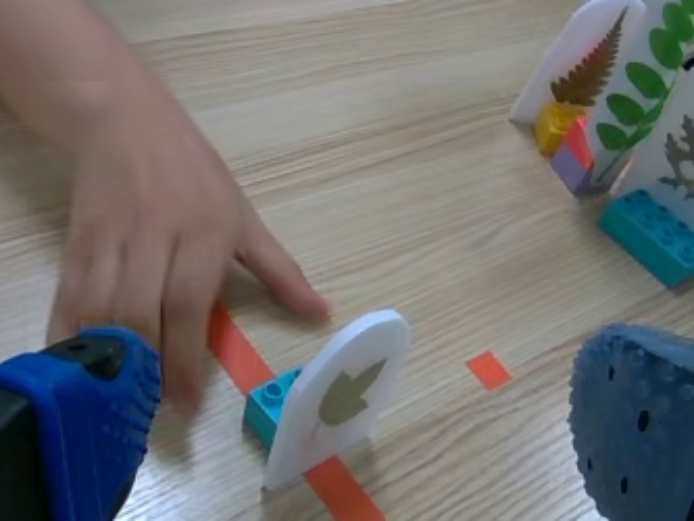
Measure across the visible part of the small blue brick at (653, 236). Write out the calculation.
Physical size ≈ 3.5 cm
Opposite edges: (636, 256), (672, 216)
Size in pixels = √((672 − 636)² + (256 − 216)²) = 54 px
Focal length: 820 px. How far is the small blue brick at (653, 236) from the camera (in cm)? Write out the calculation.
Distance = focal length × physical size / size in pixels = 820 × 3.5 / 54 = 53.1 cm
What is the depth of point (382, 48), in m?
0.626
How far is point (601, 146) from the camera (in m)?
0.532
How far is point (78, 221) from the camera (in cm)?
36.2
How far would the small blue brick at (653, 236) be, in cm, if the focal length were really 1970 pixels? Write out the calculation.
Distance = focal length × physical size / size in pixels = 1970 × 3.5 / 54 = 127.7 cm
